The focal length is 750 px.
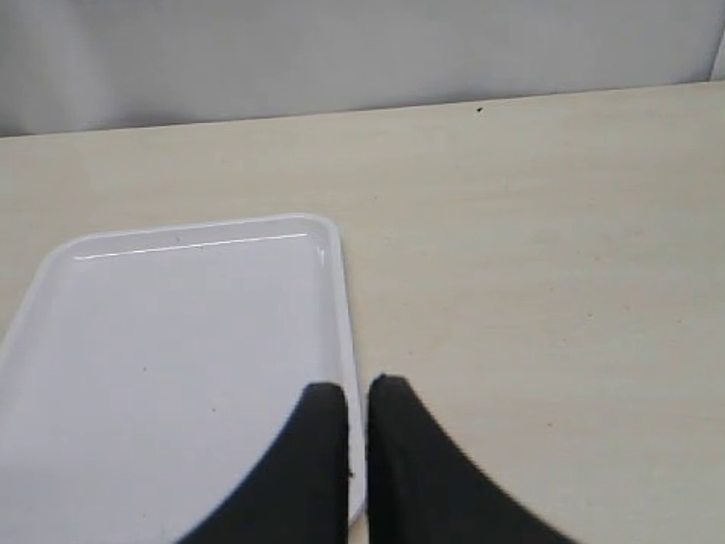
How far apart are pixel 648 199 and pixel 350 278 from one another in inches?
8.36

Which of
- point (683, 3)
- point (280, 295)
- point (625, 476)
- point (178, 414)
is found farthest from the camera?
point (683, 3)

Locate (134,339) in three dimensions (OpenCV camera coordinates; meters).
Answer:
(-0.133, 0.040, 0.433)

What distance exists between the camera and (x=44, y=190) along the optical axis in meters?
0.596

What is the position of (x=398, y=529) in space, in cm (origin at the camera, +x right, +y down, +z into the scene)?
(0.4, 2.7, 7.9)

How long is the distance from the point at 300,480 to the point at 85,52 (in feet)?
2.120

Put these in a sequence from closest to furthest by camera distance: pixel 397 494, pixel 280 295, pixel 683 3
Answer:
pixel 397 494 → pixel 280 295 → pixel 683 3

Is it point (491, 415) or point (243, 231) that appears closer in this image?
point (491, 415)

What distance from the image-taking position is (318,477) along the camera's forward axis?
8.4 cm

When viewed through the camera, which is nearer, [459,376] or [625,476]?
[625,476]

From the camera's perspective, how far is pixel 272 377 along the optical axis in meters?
0.399

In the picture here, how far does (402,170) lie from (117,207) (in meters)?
0.220

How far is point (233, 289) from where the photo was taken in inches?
18.34

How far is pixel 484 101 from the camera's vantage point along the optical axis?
26.34 inches

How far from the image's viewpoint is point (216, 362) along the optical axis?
0.412 m

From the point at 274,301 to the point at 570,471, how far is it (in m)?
0.197

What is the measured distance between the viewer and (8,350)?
0.418 metres

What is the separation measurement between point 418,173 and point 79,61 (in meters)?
0.322

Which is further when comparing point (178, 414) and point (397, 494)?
point (178, 414)

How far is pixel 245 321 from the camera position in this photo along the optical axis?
0.440 m

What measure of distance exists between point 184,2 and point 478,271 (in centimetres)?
34.9

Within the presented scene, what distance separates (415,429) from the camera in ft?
0.316

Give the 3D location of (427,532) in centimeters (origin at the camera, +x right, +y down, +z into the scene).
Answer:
(0.6, 2.5, 7.2)
